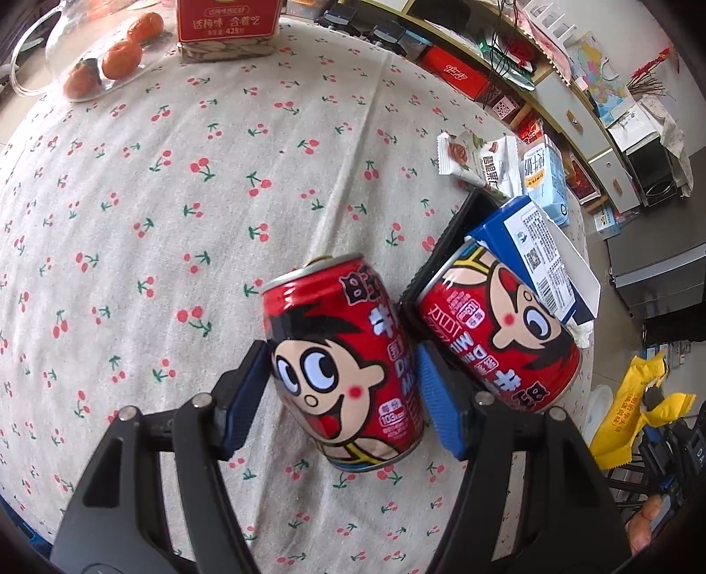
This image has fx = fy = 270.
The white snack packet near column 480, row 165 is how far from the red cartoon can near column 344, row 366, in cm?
Roughly 22.2 centimeters.
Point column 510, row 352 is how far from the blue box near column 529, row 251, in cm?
Roughly 7.5 centimeters.
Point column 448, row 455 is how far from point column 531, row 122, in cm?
Roughly 126.6 centimeters.
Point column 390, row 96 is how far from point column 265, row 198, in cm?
Roughly 15.3 centimeters.
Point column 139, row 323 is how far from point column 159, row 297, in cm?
Roughly 1.8 centimeters.
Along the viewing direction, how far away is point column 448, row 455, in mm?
About 144 millimeters from the camera.
